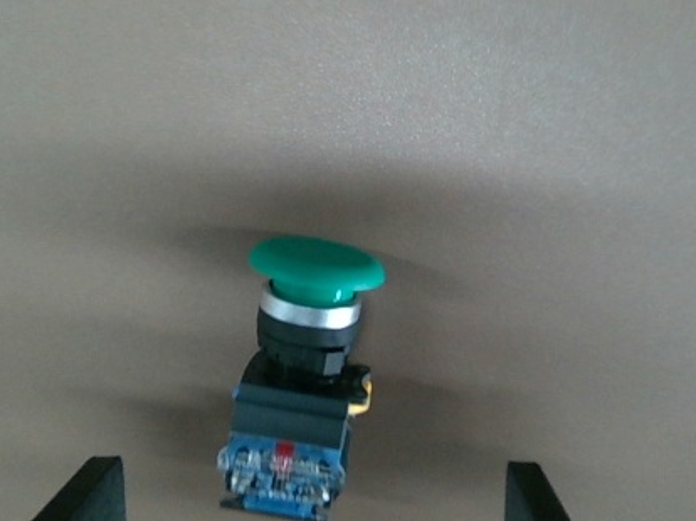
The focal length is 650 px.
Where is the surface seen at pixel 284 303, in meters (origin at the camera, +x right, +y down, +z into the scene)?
(-0.018, 0.012, 0.183)

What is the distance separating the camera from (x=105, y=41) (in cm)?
19.9

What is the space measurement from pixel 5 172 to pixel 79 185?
0.96 inches

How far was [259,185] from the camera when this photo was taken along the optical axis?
20.4 centimetres

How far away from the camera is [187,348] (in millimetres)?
215

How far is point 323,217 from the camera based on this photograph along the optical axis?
20.5 cm

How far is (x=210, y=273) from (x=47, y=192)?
5.8 centimetres

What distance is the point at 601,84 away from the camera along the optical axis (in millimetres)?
193

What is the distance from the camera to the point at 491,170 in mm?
199

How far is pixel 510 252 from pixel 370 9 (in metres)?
0.086

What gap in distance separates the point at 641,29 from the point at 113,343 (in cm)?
19.3

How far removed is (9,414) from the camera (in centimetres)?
22.2

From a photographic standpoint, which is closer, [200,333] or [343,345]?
[343,345]

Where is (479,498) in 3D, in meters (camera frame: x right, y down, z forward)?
(0.044, 0.079, 0.217)

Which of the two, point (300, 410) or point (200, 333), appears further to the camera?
point (200, 333)

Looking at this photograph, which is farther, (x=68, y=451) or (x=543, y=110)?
(x=68, y=451)

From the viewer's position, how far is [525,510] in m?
0.128

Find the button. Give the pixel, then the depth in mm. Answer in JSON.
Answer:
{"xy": [310, 340], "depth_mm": 182}
